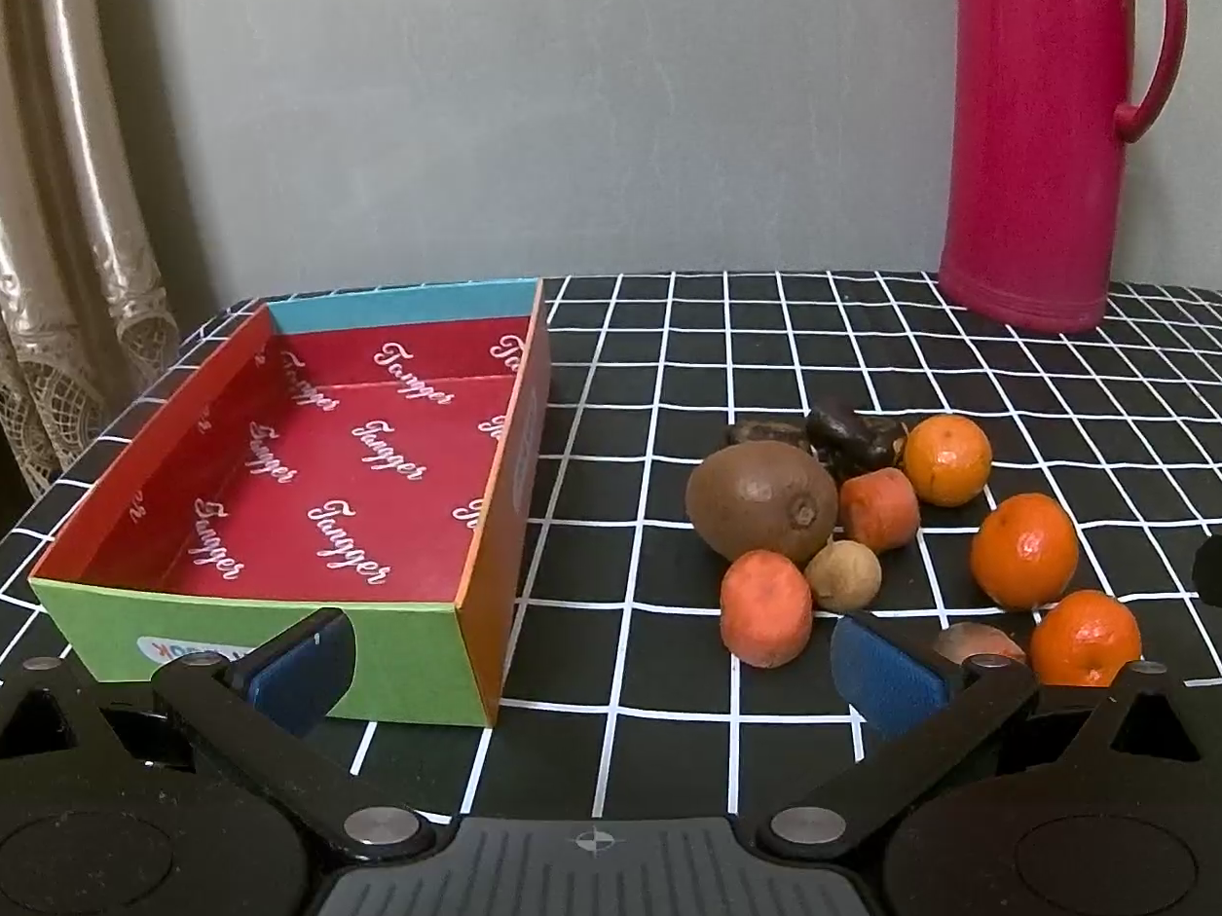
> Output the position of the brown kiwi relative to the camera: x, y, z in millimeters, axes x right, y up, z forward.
(55, -19, 236)
